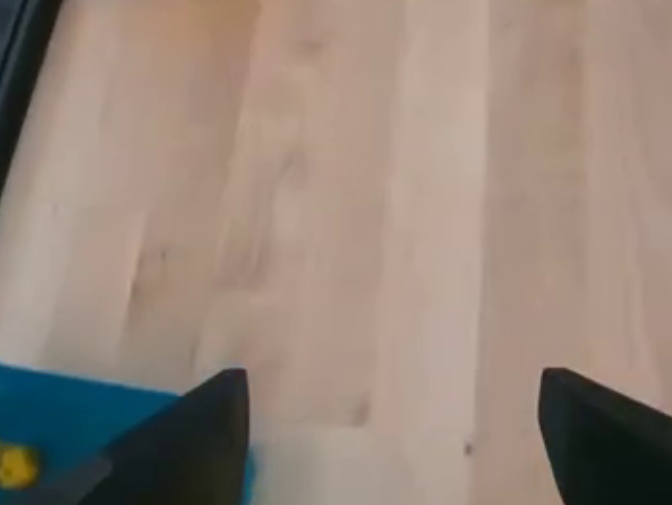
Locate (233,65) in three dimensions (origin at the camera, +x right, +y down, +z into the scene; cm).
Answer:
(-6.2, -11.2, 38.0)

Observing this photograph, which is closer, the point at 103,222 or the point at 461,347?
the point at 461,347

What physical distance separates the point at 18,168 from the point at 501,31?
1.000 ft

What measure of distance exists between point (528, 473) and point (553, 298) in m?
0.077

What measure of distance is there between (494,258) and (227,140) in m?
0.167

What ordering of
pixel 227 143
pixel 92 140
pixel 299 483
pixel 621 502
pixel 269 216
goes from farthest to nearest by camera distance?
pixel 92 140, pixel 227 143, pixel 269 216, pixel 299 483, pixel 621 502

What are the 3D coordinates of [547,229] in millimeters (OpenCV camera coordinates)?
(99, -10, 288)

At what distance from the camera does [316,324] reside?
0.301 meters

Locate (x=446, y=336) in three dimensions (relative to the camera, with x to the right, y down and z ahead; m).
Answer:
(0.051, 0.039, 0.281)

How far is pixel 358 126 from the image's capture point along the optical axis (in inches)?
13.32

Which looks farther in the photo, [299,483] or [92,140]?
[92,140]

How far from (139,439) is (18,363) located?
306 millimetres

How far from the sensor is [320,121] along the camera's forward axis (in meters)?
0.347

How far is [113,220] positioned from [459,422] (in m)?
0.226

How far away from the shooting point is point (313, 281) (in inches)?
12.20

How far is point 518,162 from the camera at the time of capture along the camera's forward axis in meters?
0.305

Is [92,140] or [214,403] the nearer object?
[214,403]

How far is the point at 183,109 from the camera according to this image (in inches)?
14.87

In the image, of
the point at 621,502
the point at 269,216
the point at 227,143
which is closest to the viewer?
the point at 621,502

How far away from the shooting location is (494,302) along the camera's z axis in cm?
28.1

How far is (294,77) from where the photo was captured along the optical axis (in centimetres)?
36.4

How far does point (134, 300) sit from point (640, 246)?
255mm

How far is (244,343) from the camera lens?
1.007 ft
